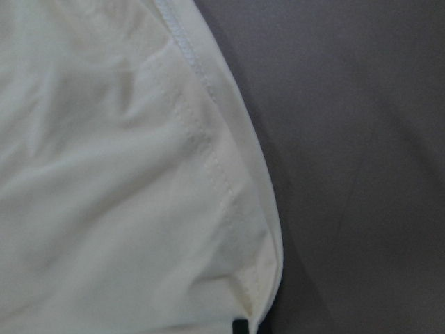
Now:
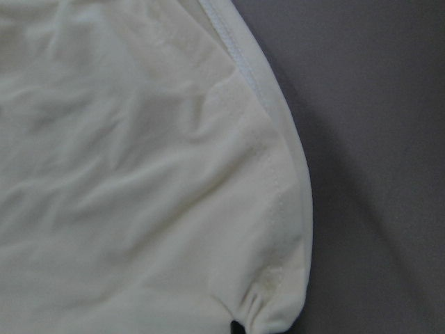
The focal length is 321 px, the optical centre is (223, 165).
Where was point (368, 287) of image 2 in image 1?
[325, 305]
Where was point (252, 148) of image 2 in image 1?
[187, 134]
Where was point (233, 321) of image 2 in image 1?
out of view
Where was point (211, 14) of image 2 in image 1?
out of view
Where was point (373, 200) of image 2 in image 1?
[334, 199]
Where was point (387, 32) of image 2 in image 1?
out of view
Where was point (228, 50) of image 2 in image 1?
[164, 18]
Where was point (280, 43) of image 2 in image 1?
[227, 10]
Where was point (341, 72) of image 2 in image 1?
[298, 44]
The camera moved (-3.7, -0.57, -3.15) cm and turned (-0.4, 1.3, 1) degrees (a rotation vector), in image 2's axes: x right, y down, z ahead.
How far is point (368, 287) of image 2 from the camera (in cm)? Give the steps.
Match in image 1: (325, 305)
Lens distortion: small
Corrected for the turn = (325, 305) rotated by (0.4, -1.3, -1) degrees = (319, 300)
Shift in x = 319 − 368 = -49 px
Pixels from centre = 319 − 223 = 96 px
Depth = (focal length × move right − pixels from centre × move ahead) ÷ shift = (321 × (-3.7) − 96 × (-3.15)) ÷ (-49) = (-1187.7 − (-302.4)) ÷ (-49) = -885.3 ÷ (-49) = 18.1 cm
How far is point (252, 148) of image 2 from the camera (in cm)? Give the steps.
Match in image 1: (187, 134)
Lens distortion: small
Corrected for the turn = (187, 134) rotated by (0.4, -1.3, -1) degrees = (179, 132)
Shift in x = 179 − 252 = -73 px
Pixels from centre = 179 − 223 = -44 px
Depth = (focal length × move right − pixels from centre × move ahead) ÷ shift = (321 × (-3.7) − (-44) × (-3.15)) ÷ (-73) = (-1187.7 − 138.6) ÷ (-73) = -1326.3 ÷ (-73) = 18.2 cm
